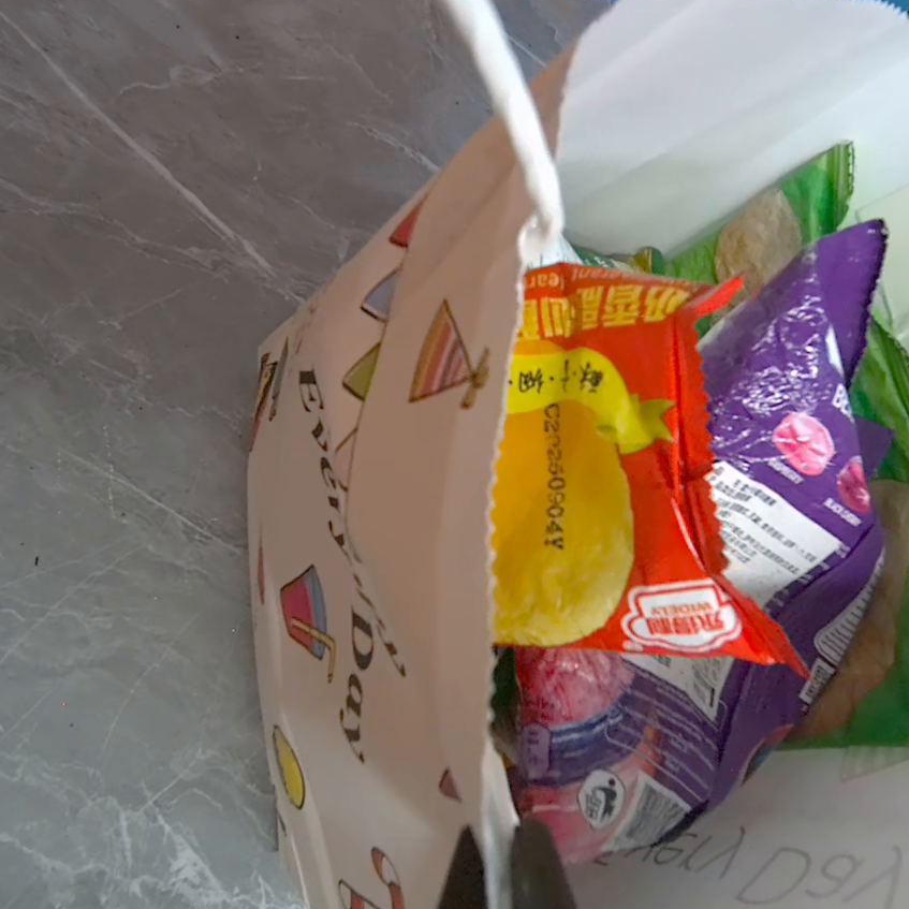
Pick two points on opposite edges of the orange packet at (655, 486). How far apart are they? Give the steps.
True size ≈ 6.8 cm
Edge pixels: (641, 652), (674, 280)
Apparent size = √((674 - 641)² + (652 - 280)²) = 373 px
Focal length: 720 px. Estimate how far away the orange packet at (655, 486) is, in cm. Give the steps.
Depth = focal length · true size / apparent size = 720 · 6.8 / 373 = 13.1 cm
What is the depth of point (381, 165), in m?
0.422
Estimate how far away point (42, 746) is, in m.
0.290
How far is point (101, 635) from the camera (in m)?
0.308
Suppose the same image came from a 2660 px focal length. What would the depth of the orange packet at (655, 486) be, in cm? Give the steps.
Depth = focal length · true size / apparent size = 2660 · 6.8 / 373 = 48.5 cm
